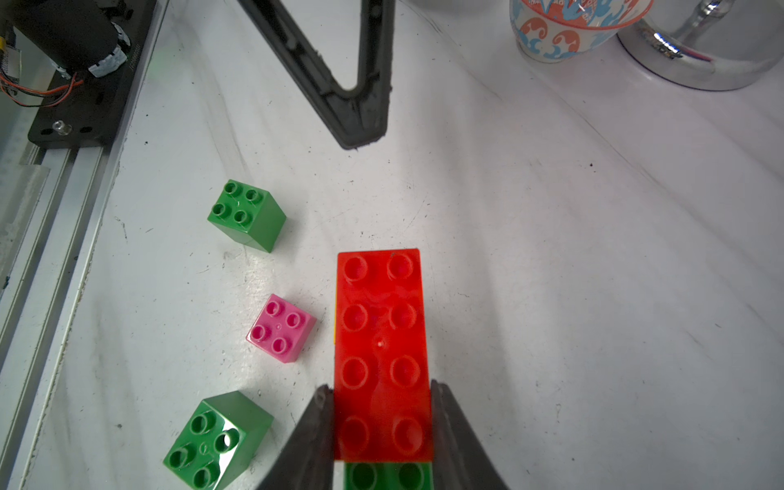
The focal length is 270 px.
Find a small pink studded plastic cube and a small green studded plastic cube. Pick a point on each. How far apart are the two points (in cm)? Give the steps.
Small pink studded plastic cube: pixel (281, 329), depth ≈ 18.0 cm
Small green studded plastic cube: pixel (216, 444), depth ≈ 13.9 cm
Offset across the image ≈ 4.7 cm
Depth offset = 18.0 − 13.9 = 4.1 cm
Straight-line distance = √(offset across the image² + depth offset²) = √(4.7² + 4.1²) = 6.2 cm
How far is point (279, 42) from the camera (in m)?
0.079
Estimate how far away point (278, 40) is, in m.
0.079
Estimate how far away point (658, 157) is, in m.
0.248
